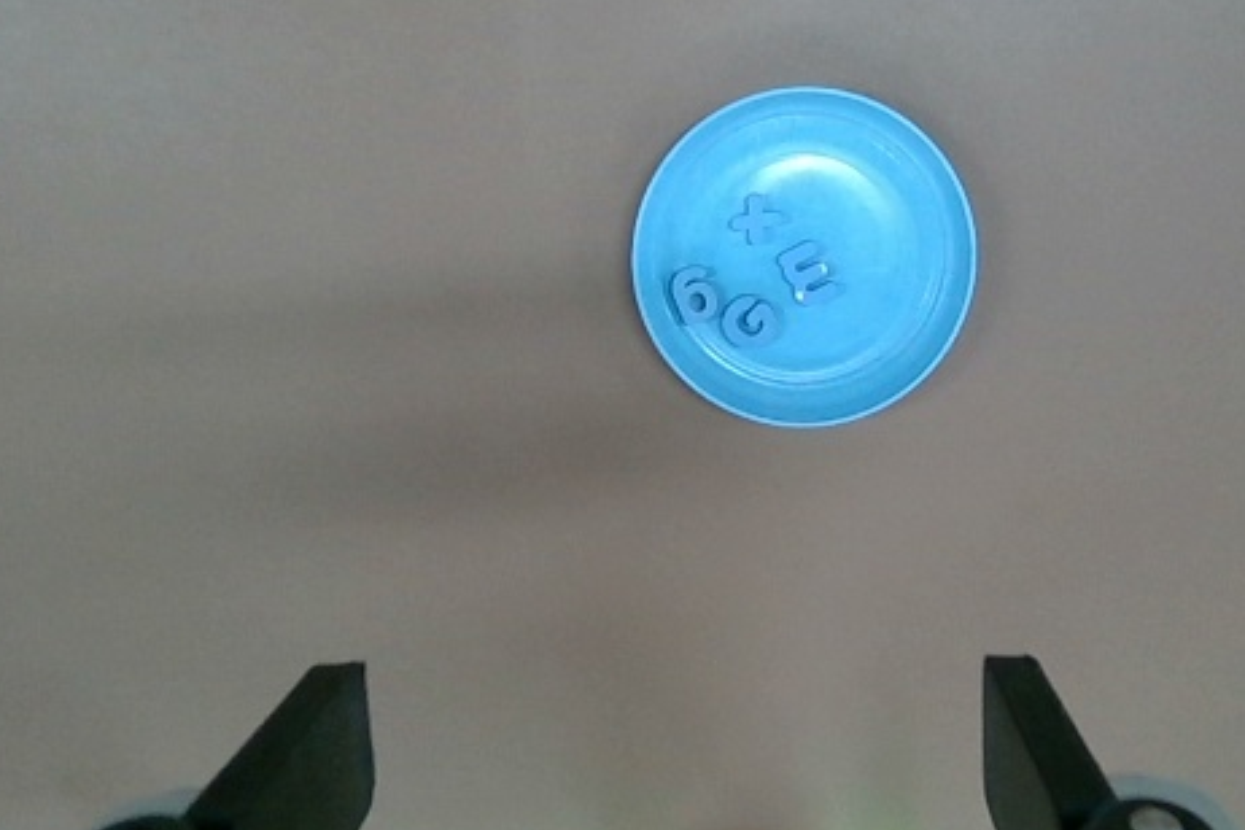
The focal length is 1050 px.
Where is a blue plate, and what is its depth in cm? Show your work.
Location: (807, 238)
Edge pixels: (634, 257), (976, 257)
Size in pixels = 976 - 634 = 342 px
Actual size: about 19.7 cm
Depth = focal length * actual size / size in pixels = 1050 * 19.7 / 342 = 60.5 cm
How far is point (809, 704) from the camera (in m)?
0.681
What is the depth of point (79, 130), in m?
0.611
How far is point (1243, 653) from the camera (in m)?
0.671
